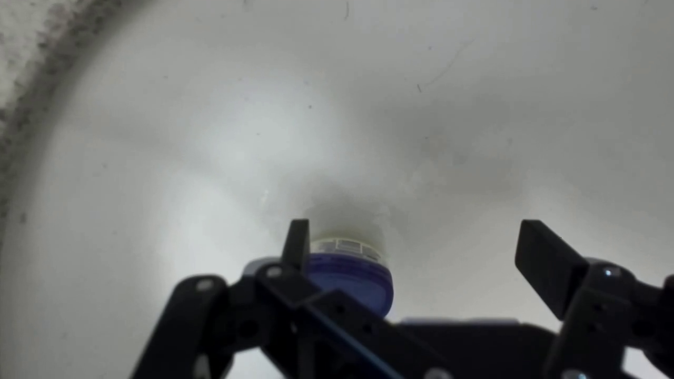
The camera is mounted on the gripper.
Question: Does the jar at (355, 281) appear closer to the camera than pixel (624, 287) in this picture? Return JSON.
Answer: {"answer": false}

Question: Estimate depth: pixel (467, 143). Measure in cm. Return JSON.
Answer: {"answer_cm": 23.4}

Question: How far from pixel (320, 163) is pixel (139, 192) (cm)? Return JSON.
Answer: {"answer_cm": 10.3}

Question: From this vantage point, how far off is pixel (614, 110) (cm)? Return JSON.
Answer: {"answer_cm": 21.8}

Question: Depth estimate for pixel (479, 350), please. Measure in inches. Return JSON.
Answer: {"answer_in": 3.4}

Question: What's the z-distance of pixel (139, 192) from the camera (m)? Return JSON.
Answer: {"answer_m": 0.210}

